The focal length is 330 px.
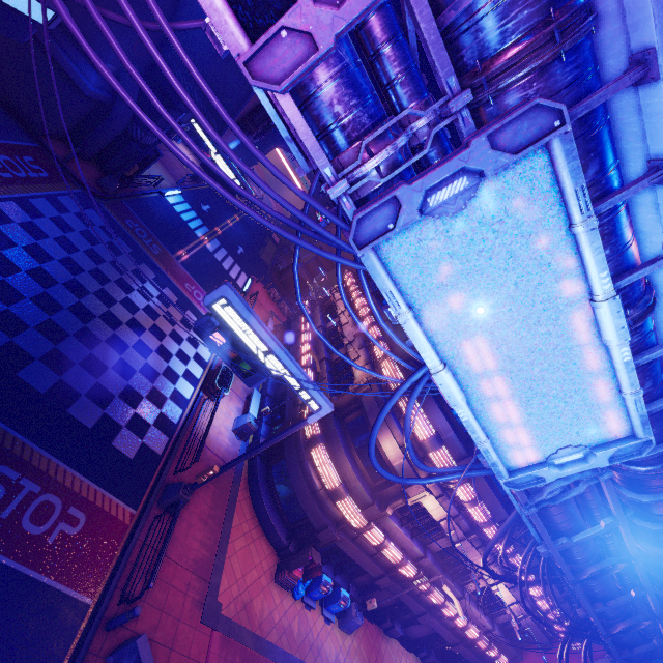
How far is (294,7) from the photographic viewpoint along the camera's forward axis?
3699mm

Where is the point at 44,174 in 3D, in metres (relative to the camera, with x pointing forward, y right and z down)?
(16.41, -14.23, -7.77)

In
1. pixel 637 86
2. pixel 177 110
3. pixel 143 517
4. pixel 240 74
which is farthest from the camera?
pixel 177 110

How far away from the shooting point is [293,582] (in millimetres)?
14703

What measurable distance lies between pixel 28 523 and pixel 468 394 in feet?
37.4

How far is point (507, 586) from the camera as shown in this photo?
64.0 ft

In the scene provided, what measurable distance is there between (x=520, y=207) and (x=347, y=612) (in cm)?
2037

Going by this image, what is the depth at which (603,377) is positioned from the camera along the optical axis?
6.17 meters

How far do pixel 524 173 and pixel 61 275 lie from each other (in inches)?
664

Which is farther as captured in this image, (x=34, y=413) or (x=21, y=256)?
(x=21, y=256)

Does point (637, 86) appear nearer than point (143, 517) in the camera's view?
Yes

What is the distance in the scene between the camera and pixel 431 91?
24.8 feet

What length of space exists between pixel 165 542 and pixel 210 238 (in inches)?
1086

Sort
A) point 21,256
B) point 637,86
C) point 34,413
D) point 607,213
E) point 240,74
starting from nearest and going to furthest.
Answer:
point 637,86 → point 607,213 → point 34,413 → point 21,256 → point 240,74

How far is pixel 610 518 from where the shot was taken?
1005cm

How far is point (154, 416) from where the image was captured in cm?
1412

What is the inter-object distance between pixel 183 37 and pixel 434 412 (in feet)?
74.9

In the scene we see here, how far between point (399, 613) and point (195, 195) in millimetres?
39582

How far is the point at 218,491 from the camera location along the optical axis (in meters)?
14.6

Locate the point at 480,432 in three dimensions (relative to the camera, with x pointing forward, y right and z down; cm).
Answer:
(691, 310, 211)

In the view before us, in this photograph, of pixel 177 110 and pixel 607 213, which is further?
pixel 177 110

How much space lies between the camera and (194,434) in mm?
14828

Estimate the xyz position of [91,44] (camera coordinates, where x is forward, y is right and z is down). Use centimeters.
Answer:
(1634, -1182, -1417)
